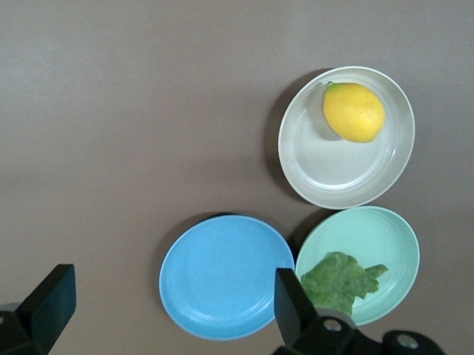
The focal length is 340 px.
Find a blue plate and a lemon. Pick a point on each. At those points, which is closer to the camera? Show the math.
Blue plate: pixel (218, 269), depth ≈ 50.1 cm
Lemon: pixel (354, 112), depth ≈ 41.5 cm
Depths: 41.5 < 50.1
Closer to the camera: lemon
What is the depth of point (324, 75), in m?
0.440
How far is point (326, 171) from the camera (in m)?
0.485
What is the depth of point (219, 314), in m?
0.515
